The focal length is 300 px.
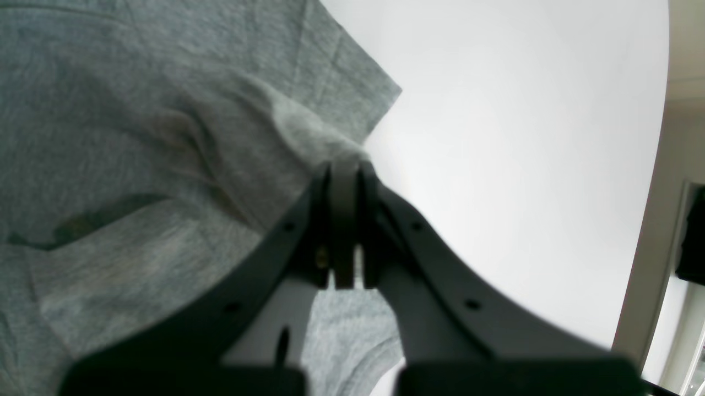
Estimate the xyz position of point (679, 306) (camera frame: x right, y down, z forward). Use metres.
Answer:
(1.167, 0.386, 1.057)

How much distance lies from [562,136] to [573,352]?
0.336m

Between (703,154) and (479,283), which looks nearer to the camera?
(479,283)

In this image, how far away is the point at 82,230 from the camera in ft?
0.468

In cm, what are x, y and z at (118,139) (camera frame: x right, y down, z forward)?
(-11.6, -2.9, 14.8)

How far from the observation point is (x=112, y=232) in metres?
0.146

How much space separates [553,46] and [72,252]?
40.3 cm

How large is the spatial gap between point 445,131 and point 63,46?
24.9 cm

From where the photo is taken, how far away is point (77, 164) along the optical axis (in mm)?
149

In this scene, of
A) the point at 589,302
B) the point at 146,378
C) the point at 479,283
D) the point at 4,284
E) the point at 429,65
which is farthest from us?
the point at 589,302

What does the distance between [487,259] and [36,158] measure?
1.092ft

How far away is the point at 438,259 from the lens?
2.85 inches

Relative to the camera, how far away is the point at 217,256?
6.26 inches

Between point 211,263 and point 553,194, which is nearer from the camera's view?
point 211,263

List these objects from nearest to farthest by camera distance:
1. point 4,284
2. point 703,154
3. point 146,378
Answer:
1. point 146,378
2. point 4,284
3. point 703,154

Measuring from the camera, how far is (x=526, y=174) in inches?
11.87

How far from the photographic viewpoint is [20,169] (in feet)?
0.471

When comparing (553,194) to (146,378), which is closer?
(146,378)

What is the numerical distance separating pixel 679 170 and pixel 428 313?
71.69 inches

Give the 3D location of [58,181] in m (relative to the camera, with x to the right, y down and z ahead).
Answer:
(-0.146, -0.008, 0.147)

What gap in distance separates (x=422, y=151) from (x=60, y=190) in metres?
0.230

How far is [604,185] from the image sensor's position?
353 millimetres

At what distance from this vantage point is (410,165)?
24.9 cm
